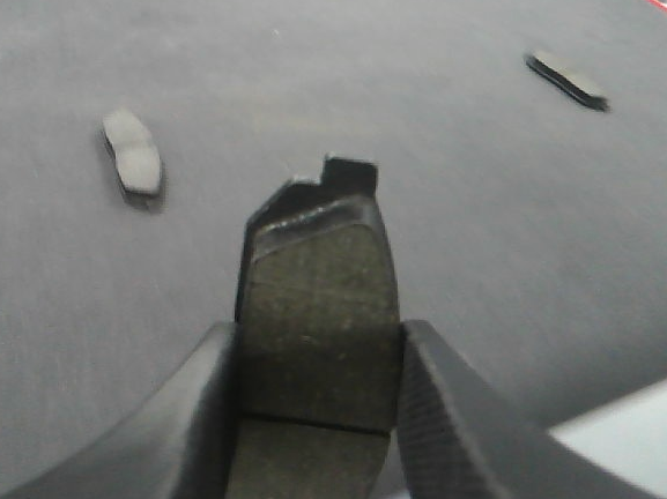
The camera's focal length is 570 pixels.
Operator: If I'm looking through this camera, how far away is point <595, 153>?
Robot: roughly 22.5 inches
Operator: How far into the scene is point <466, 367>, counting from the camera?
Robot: roughly 4.1 inches
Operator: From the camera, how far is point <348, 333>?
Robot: roughly 4.6 inches
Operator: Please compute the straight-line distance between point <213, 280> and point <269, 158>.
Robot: roughly 5.4 inches
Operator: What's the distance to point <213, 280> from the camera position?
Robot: roughly 15.5 inches
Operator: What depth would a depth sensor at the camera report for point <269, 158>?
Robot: roughly 19.1 inches
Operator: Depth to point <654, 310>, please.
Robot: roughly 17.8 inches
